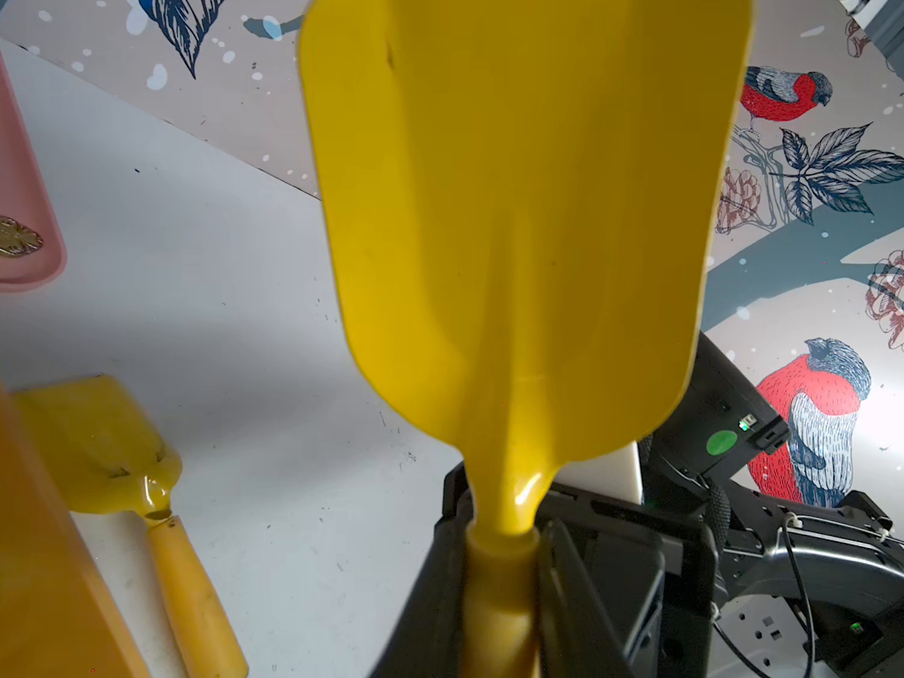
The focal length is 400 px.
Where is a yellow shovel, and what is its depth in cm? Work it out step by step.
Position in the image: (115, 469)
Edges: (55, 385), (237, 640)
Apparent span = √((237 - 55)² + (640 - 385)²) = 313 px
Physical span ≈ 17.8 cm
Depth = focal length × physical span / apparent span = 400 × 17.8 / 313 = 22.7 cm
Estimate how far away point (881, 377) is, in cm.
65.6
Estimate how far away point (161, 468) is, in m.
0.246
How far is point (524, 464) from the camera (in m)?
0.083
